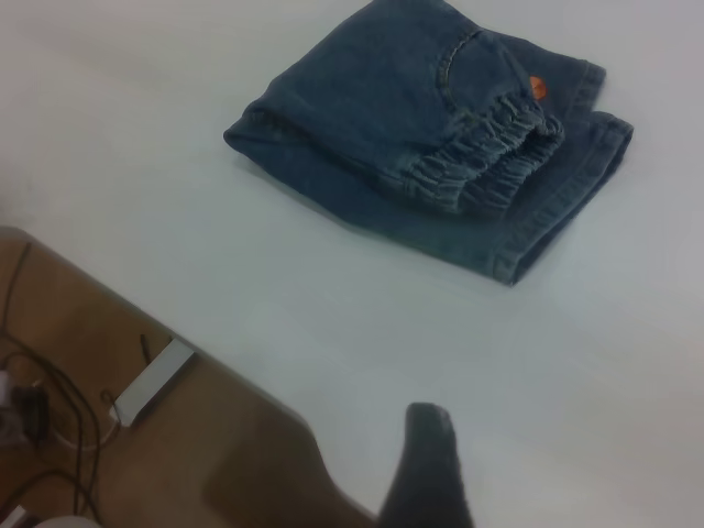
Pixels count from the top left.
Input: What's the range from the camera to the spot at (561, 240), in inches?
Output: 17.9
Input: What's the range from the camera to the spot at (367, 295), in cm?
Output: 45.3
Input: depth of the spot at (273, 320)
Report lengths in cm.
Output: 45.4
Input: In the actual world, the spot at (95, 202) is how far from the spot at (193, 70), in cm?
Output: 14.9
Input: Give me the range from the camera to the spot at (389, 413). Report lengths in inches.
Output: 16.2
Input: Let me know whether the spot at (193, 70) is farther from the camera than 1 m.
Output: No
